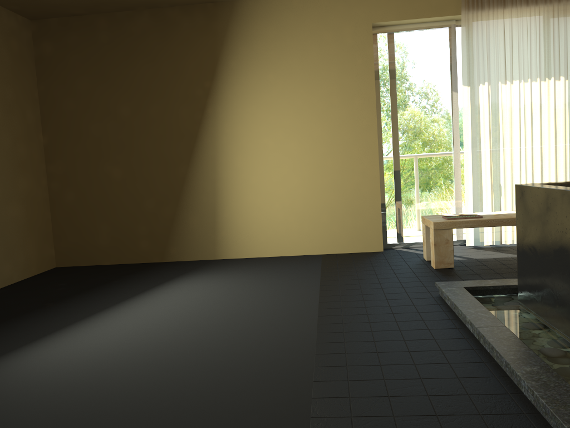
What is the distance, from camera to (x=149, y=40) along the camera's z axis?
515 cm

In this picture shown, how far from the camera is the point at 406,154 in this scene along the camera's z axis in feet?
17.0

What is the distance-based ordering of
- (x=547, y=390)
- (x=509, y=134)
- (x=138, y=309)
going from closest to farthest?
(x=547, y=390) < (x=138, y=309) < (x=509, y=134)

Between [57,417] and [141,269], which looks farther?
[141,269]

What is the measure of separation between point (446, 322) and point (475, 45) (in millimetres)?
3165

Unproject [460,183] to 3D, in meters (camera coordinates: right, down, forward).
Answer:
(1.84, -0.24, 5.16)

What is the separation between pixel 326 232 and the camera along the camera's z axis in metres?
5.16

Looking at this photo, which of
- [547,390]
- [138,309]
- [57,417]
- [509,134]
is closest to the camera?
[547,390]

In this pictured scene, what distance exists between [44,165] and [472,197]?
453 centimetres

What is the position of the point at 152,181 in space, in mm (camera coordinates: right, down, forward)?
(-1413, -262, 5277)

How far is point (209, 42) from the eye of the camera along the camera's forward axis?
5098 mm

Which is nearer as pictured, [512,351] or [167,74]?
[512,351]

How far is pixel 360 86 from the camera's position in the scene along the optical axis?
501 cm

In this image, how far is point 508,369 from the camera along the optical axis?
2090 mm

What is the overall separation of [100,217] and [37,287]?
112cm

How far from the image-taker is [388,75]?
5.14 metres

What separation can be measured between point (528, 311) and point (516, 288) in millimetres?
460

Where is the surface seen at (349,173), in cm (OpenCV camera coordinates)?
(67, -34, 509)

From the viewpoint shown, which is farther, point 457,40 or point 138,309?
point 457,40

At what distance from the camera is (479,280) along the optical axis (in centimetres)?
338

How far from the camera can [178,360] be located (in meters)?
2.50

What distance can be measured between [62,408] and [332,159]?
3.60m

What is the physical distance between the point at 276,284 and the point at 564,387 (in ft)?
8.04
